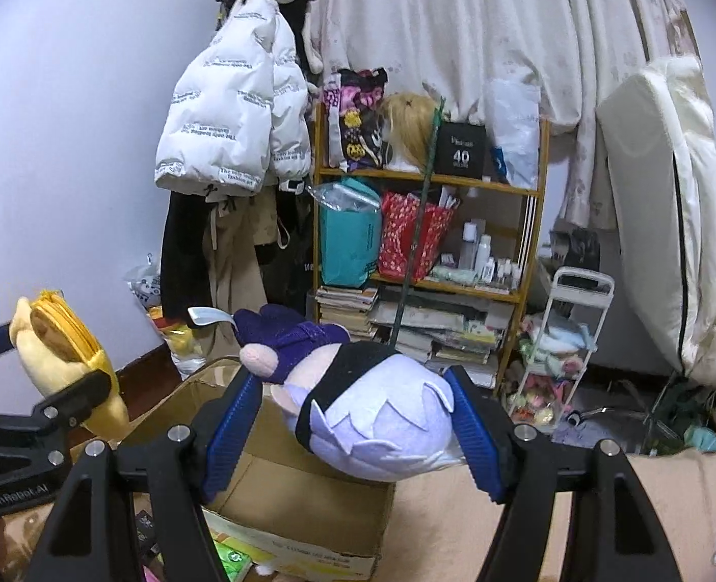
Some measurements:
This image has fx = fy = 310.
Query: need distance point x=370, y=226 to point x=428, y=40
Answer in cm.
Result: around 73.9 cm
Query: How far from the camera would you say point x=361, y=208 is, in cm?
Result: around 88.2 cm
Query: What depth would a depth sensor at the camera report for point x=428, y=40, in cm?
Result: around 83.5 cm
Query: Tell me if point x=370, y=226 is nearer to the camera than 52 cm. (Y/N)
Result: N
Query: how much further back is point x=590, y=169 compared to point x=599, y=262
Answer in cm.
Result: around 14.5 cm
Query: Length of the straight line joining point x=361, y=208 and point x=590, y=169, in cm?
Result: around 78.5 cm
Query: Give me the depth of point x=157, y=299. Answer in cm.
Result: around 91.0 cm
